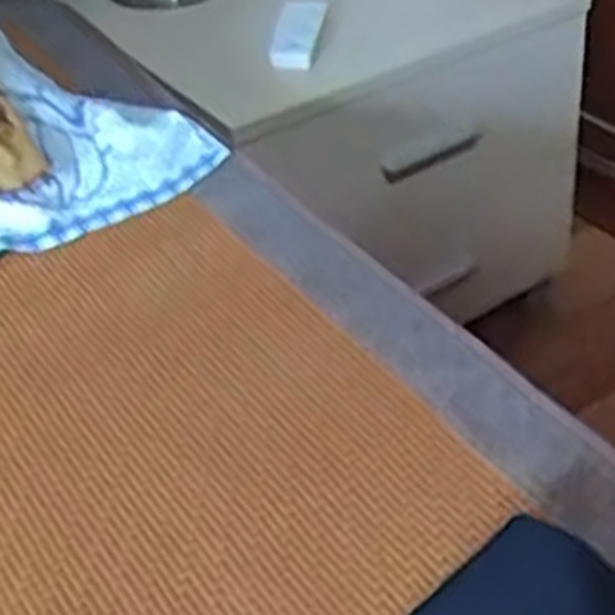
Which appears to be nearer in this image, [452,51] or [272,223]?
[272,223]

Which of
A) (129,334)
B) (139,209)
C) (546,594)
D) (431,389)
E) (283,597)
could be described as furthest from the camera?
(139,209)

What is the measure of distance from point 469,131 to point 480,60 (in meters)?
0.075

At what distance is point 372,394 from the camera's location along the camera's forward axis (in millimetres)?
648

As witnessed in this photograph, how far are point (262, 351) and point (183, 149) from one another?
0.225 metres

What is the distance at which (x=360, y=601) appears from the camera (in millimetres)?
554

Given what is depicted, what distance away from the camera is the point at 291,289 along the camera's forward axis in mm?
725

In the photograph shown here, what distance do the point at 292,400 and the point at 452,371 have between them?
9.2 centimetres

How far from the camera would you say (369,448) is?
0.622 m

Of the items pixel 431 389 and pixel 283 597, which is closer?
pixel 283 597

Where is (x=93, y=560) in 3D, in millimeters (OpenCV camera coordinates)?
(-106, 124, 587)

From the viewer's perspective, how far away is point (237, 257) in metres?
0.761

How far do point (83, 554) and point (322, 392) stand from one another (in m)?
0.155

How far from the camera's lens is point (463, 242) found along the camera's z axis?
1.222 meters

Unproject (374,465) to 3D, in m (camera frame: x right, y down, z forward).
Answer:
(0.036, 0.083, 0.613)

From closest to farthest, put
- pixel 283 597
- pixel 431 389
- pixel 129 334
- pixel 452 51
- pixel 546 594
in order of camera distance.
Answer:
pixel 546 594, pixel 283 597, pixel 431 389, pixel 129 334, pixel 452 51

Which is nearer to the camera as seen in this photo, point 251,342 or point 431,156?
point 251,342

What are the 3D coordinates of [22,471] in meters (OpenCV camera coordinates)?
(-0.154, 0.088, 0.641)

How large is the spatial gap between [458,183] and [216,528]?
2.204 ft

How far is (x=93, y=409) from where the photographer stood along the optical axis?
67.1 centimetres

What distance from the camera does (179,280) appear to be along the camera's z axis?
754mm

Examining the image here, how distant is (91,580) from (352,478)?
139 mm

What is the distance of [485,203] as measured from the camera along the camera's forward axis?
1.218 m
